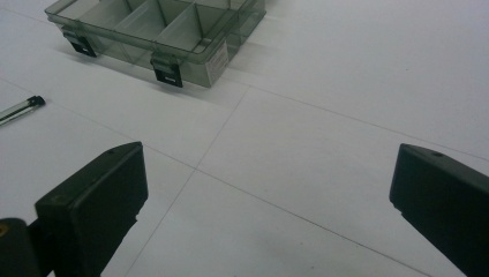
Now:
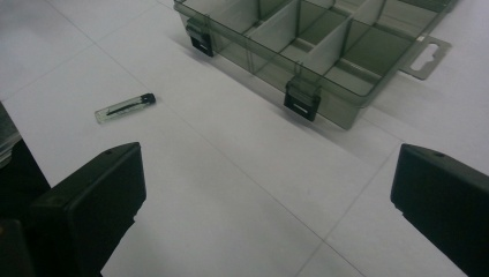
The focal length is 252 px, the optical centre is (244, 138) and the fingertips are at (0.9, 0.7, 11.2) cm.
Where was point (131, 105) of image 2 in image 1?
[19, 110]
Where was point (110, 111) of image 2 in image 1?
out of view
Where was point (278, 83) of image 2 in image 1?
[148, 64]
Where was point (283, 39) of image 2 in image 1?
[153, 31]
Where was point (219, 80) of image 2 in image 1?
[104, 74]
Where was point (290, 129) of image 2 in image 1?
[165, 98]
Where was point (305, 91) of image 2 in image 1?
[162, 62]
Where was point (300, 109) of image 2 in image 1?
[170, 80]
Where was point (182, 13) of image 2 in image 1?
[57, 22]
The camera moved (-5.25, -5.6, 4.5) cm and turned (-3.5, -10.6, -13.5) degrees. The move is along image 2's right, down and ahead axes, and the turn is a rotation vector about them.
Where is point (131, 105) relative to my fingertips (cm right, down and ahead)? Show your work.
In image 1: (19, 110)
Lens distortion: small
Without the rotation = (19, 110) rotated by (3.5, 10.6, 13.5) degrees = (101, 58)
Shift in y = 58 - 105 = -47 px
Pixels from centre = 58 - 138 = -80 px
Depth = (focal length * move down - pixels from centre * move ahead) / shift = (252 * (-5.6) - (-80) * 4.5) / (-47) = (-1411.2 - (-360)) / (-47) = -1051.2 / (-47) = 22.4 cm
Right of the camera = (x - centre x) * depth / focal length = (131 - 244) * 22.4 / 252 = -10.0 cm
Down from the camera = (y - centre y) * depth / focal length = (105 - 138) * 22.4 / 252 = -2.9 cm
Offset = (right, down, depth) - fingertips = (-10.0, -2.9, 22.4) - (0.9, 0.7, 11.2) = (-10.9, -3.6, 11.2) cm
Between the fingers? no
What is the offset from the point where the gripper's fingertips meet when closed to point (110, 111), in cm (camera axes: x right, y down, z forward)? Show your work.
In image 1: out of view, so can't triangulate
Depth: about 21.6 cm
Right of the camera = (x - centre x) * depth / focal length = (110 - 244) * 21.6 / 252 = -11.5 cm
Down from the camera = (y - centre y) * depth / focal length = (111 - 138) * 21.6 / 252 = -2.3 cm
Offset = (right, down, depth) - fingertips = (-11.5, -2.3, 21.6) - (0.9, 0.7, 11.2) = (-12.4, -3.0, 10.4) cm
Between the fingers? no
